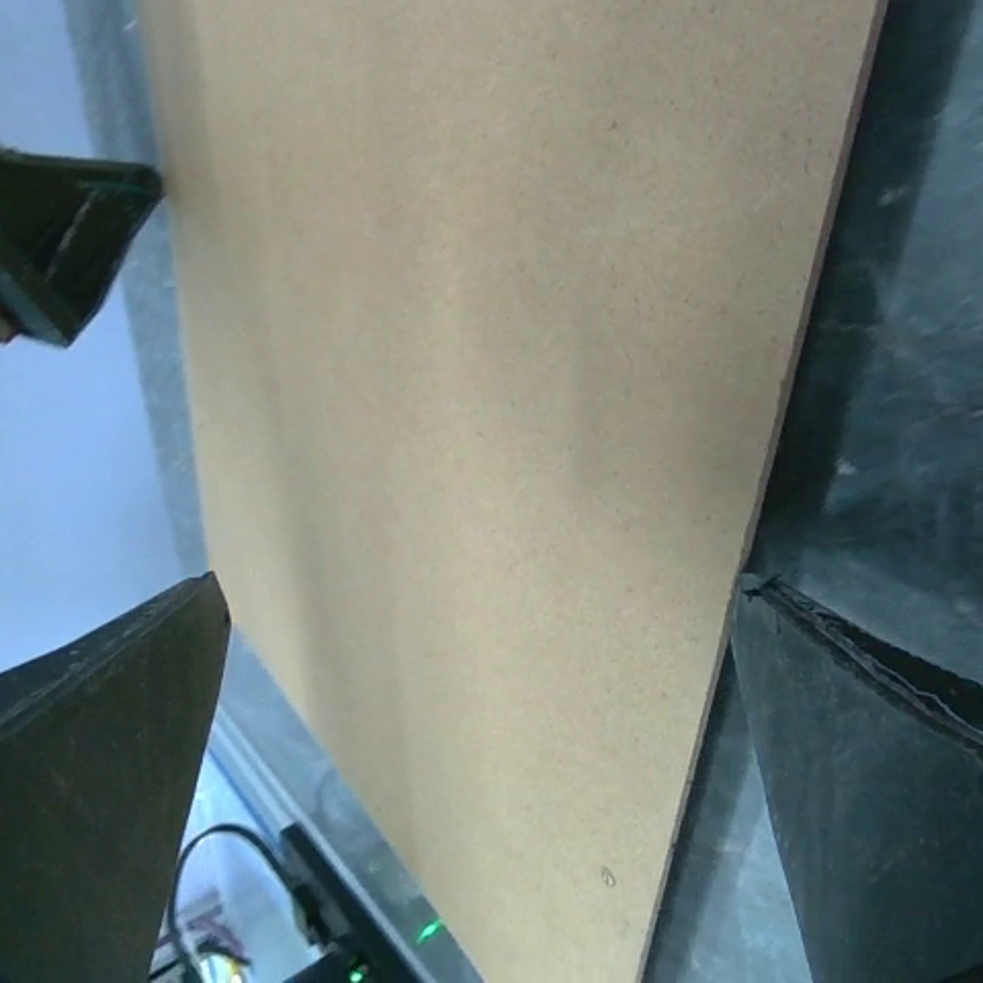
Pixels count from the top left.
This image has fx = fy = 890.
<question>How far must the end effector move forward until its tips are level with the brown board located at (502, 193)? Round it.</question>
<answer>Estimated 9 centimeters.</answer>
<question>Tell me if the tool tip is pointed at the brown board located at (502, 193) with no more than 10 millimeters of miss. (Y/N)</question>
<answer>N</answer>
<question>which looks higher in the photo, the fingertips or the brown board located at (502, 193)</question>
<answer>In the photo, the brown board located at (502, 193) appears higher than the fingertips.</answer>
